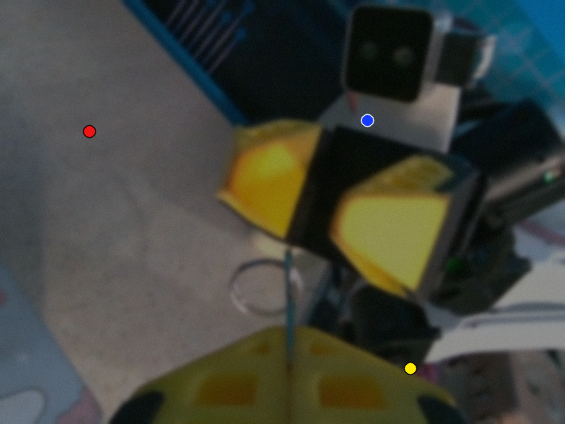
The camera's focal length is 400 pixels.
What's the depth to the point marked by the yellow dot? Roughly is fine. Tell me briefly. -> 0.38 m, roughly.
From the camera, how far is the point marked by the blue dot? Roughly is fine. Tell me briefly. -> It's roughly 0.21 m from the lens.
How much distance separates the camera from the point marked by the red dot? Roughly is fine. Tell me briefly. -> Maybe 0.43 m.
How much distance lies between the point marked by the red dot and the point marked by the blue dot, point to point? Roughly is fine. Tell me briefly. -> I'd say 0.34 m.
